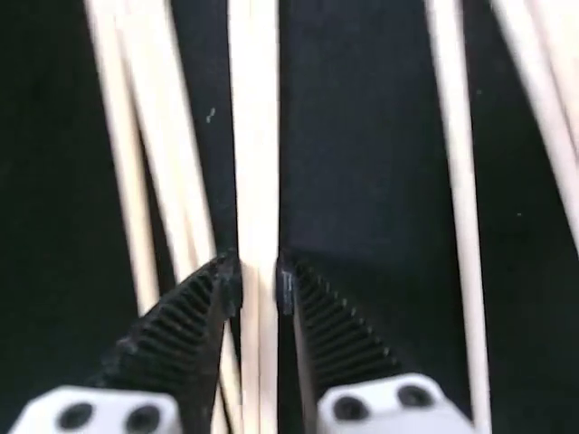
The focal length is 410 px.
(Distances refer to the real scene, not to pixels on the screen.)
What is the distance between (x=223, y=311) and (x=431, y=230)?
7.0 centimetres

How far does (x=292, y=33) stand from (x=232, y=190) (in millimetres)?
49

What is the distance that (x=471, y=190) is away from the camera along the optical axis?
0.127 metres

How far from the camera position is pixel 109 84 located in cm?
11.9

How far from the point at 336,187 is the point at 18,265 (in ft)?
0.349

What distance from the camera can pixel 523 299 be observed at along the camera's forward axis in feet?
0.454

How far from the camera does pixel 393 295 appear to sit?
0.138 m

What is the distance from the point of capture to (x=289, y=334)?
13.9 centimetres

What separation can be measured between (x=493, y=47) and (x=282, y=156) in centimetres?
6.6

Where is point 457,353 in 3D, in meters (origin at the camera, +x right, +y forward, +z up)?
(0.061, 0.145, -0.050)

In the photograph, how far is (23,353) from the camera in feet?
0.478

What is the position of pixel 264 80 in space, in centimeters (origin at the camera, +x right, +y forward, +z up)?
(-0.6, 11.9, 3.8)

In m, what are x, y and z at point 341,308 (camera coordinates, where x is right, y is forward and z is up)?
(0.014, 0.103, -0.025)

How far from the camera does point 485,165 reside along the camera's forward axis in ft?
0.408

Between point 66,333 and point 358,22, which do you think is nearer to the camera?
point 358,22

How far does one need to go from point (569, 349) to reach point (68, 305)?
0.175 m

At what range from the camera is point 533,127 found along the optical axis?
121 millimetres

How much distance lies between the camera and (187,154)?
12.6 centimetres

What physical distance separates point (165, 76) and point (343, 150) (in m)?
0.056
